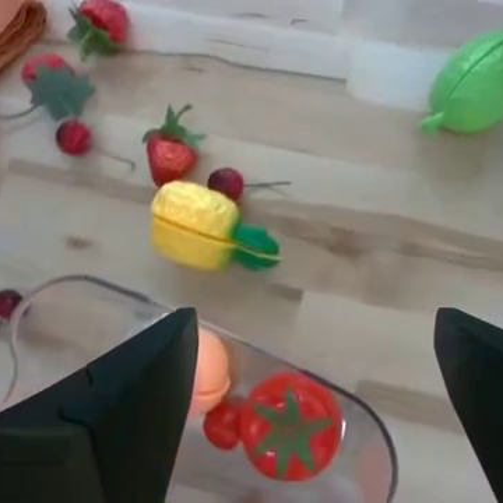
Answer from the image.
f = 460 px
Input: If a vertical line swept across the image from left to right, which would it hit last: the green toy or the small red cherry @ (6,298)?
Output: the green toy
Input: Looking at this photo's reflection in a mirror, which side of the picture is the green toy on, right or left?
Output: left
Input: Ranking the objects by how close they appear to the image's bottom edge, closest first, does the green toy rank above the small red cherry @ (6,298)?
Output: no
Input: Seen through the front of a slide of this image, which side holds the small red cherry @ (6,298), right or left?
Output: left
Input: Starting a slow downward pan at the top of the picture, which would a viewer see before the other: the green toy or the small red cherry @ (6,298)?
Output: the green toy
